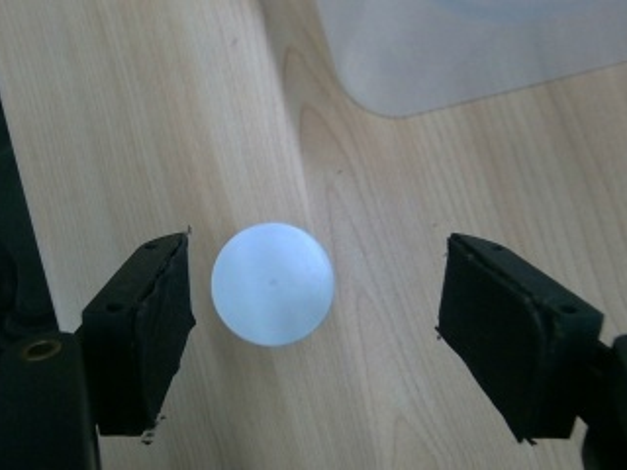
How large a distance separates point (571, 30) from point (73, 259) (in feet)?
0.841

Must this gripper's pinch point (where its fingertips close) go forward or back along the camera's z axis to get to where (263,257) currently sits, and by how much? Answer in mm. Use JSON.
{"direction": "forward", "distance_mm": 27}

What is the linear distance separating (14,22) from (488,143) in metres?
0.227

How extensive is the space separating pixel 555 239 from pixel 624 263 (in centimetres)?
3.4

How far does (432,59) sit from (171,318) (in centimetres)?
17.7

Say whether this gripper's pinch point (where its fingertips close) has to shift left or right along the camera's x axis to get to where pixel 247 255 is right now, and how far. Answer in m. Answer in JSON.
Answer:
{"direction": "left", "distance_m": 0.021}

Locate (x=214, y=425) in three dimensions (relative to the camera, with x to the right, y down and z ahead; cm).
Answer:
(-4.3, 8.3, 18.1)

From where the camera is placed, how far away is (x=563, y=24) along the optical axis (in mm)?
214

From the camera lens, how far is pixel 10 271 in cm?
26.9

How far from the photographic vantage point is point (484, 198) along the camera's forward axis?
203 millimetres

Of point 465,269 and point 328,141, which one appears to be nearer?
point 465,269

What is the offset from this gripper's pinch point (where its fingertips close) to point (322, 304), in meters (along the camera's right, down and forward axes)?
(0.003, 0.016, 0.026)

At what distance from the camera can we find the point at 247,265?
0.455 feet

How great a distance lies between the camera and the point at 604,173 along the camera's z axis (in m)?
0.211

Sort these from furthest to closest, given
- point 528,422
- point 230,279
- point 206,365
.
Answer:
point 206,365 > point 230,279 > point 528,422

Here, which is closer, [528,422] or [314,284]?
[528,422]

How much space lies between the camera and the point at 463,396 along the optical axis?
195mm

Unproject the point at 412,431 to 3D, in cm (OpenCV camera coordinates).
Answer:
(4.3, 8.7, 19.1)

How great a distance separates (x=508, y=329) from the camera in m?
0.079

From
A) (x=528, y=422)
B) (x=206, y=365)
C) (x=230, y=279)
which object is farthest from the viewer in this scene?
(x=206, y=365)

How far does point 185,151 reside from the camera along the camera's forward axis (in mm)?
189

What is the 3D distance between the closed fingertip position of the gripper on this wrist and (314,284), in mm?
28

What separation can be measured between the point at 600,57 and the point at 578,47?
1.1cm

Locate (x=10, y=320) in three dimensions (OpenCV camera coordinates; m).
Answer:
(-0.216, 0.061, 0.285)

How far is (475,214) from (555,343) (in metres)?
0.140

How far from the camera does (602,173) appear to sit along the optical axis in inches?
8.30

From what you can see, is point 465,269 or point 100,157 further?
point 100,157
